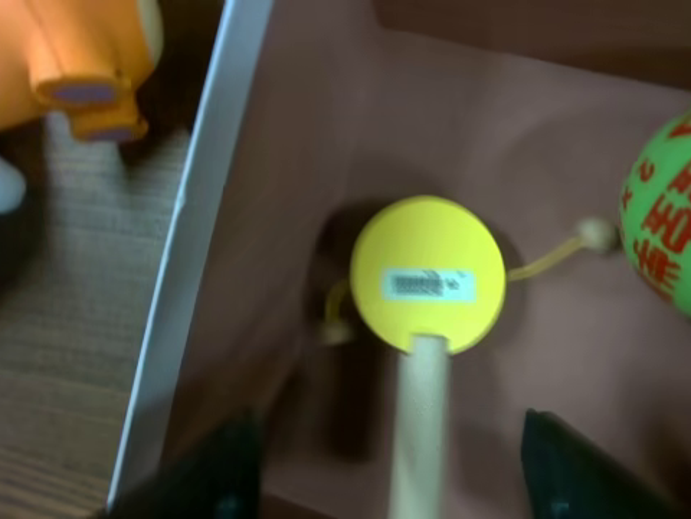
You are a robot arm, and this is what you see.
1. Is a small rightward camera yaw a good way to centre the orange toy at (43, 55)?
no
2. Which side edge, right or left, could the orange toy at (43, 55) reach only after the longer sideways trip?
right
